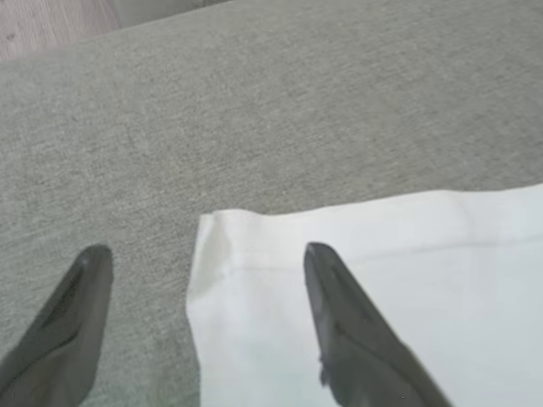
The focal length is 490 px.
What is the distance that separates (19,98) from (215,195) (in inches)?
3.29

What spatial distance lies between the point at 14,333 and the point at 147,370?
0.037 meters

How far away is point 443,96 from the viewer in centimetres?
17.5

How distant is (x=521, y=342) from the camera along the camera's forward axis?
12.9 cm

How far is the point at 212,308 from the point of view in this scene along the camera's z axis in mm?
127

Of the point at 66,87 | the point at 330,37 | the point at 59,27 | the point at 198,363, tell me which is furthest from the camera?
the point at 59,27

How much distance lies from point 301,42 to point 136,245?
4.03 inches

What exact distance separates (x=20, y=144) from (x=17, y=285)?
0.168ft

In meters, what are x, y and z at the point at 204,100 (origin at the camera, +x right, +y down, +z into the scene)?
(-0.023, -0.035, 0.168)

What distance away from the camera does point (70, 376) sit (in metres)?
0.074

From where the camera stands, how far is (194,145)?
0.156 meters

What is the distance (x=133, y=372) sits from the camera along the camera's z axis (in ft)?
0.386

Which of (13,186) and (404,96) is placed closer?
(13,186)

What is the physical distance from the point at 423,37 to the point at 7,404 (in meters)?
0.183

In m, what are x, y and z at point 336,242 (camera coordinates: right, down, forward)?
(0.018, 0.011, 0.140)

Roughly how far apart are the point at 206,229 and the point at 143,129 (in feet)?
0.145

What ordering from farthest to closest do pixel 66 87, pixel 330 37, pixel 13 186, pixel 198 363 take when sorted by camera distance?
1. pixel 330 37
2. pixel 66 87
3. pixel 13 186
4. pixel 198 363

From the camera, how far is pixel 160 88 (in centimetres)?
17.0

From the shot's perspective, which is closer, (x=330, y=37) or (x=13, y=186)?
(x=13, y=186)

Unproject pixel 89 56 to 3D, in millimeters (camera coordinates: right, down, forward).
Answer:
(-69, -56, 181)

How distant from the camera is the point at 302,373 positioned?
0.390 ft

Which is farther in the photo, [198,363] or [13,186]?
[13,186]

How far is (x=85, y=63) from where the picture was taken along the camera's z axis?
17.8cm
